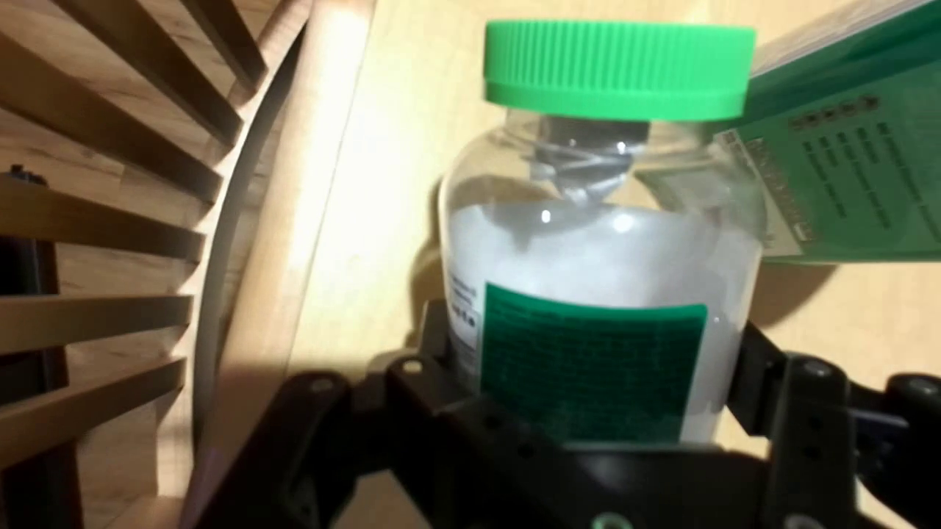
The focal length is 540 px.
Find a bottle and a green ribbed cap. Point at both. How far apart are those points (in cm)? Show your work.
Bottle: pixel (603, 210), depth: about 11.0 cm
Green ribbed cap: pixel (596, 70), depth: about 9.9 cm
Offset across the image: about 2.5 cm
Depth offset = 11.0 - 9.9 = 1.1 cm
Total distance = sqrt(offset across the image^2 + depth offset^2) = sqrt(2.5^2 + 1.1^2) = 2.7 cm
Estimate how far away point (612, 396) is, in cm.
11.6
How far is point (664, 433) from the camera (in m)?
0.122
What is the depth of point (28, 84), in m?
0.201
